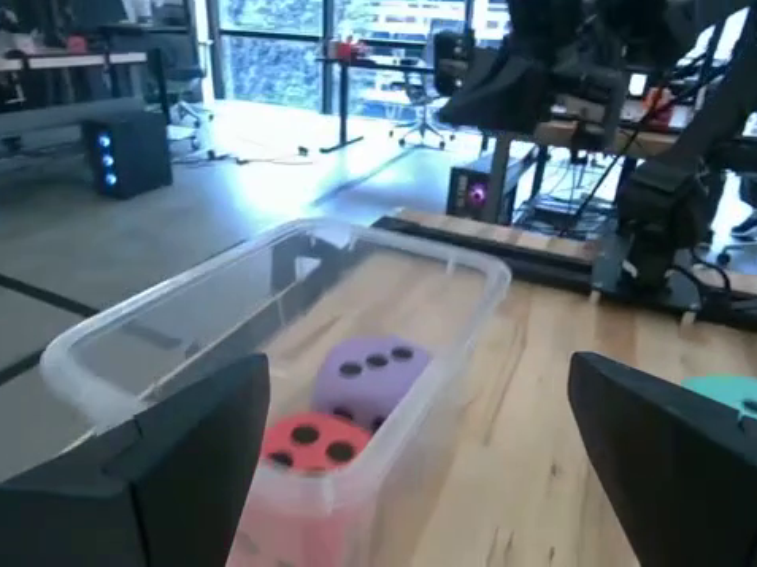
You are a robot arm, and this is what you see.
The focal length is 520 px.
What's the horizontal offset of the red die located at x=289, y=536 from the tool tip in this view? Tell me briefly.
Around 5.1 cm to the left.
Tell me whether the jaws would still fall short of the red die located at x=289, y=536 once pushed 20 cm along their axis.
No
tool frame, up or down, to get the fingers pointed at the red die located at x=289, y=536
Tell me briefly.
The gripper should go down.
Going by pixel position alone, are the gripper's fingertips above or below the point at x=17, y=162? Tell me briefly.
In the 2D image, the gripper's fingertips are below the point at x=17, y=162.
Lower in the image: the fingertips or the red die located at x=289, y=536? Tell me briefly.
In the image, the red die located at x=289, y=536 appears lower than the fingertips.
